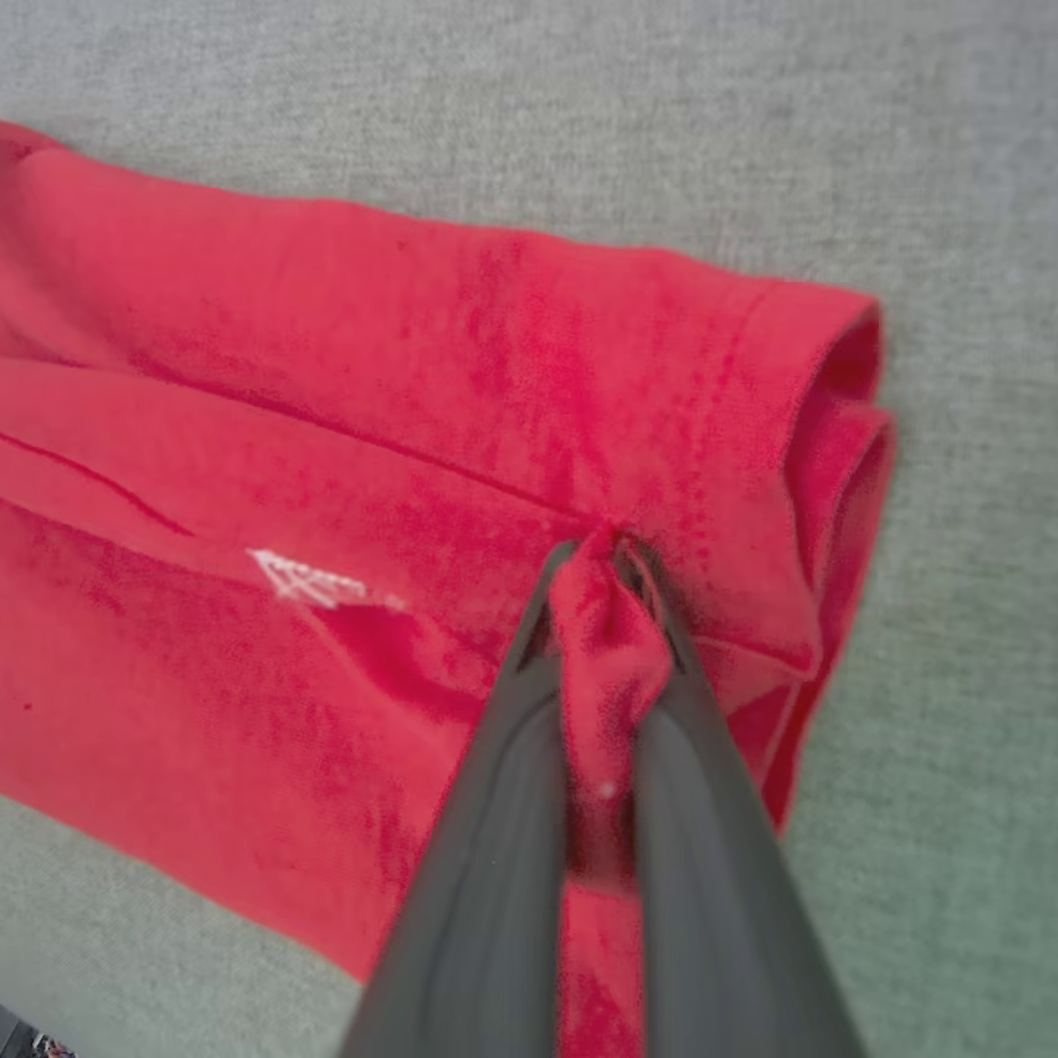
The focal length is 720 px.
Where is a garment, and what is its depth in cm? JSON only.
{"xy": [246, 443], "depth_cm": 12.3}
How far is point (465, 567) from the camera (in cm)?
11.1
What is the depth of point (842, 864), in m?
0.100
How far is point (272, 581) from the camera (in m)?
0.123
